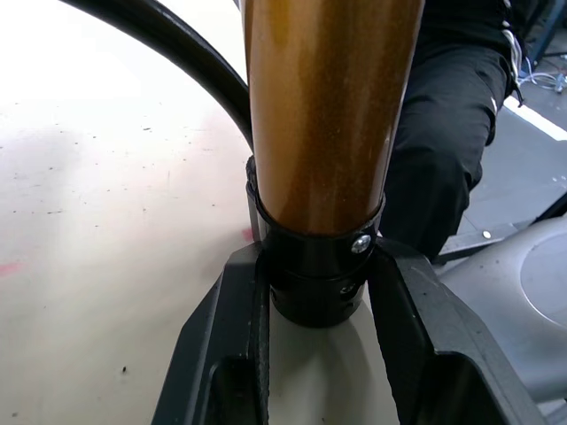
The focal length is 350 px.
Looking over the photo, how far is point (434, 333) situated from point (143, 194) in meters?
0.107

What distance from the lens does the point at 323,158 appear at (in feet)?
0.199

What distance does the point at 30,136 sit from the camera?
0.145m

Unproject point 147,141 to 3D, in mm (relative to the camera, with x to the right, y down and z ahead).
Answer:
(-60, -32, 149)

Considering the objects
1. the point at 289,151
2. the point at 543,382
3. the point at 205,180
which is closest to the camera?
the point at 289,151

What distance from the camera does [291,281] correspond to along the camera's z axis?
84mm

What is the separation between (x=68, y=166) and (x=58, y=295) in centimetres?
6.1

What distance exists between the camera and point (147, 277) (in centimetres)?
10.3

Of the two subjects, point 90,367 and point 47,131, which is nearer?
point 90,367

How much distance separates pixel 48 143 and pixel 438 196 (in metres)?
0.479

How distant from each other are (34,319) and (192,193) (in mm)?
62

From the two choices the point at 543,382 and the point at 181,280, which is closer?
the point at 181,280

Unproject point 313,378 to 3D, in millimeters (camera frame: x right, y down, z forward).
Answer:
(8, 44, 91)

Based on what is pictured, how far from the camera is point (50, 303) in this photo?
0.095 meters

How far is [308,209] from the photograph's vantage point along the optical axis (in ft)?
0.224

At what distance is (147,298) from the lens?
98 mm

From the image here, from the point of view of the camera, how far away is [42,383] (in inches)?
3.19

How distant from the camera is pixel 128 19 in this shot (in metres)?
0.062

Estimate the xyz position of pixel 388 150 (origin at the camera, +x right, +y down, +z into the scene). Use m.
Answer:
(0.020, -0.012, 0.066)

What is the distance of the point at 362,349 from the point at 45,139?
0.150 metres

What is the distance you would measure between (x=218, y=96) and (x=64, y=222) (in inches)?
3.11

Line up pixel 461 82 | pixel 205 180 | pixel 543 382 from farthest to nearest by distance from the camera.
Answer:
pixel 461 82 → pixel 543 382 → pixel 205 180

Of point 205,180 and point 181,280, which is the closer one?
point 181,280
